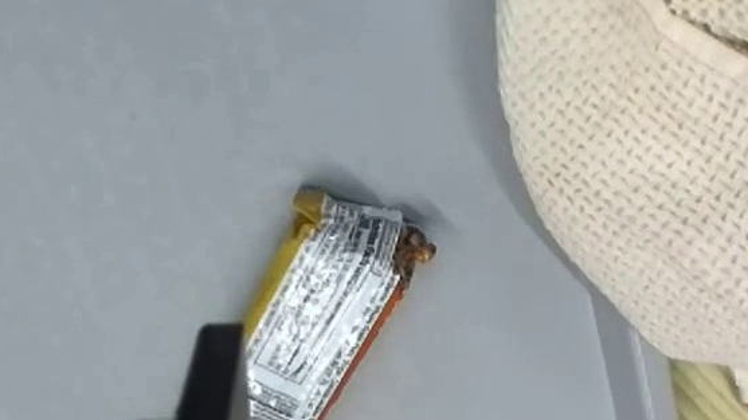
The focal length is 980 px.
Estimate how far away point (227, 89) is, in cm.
32.1
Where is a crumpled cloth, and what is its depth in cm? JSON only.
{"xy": [735, 164], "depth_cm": 28.2}
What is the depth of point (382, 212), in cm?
33.1
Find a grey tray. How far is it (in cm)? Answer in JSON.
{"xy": [63, 110], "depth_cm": 33.0}
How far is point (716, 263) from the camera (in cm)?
28.2
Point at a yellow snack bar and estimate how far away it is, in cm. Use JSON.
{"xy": [326, 333], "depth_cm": 32.9}
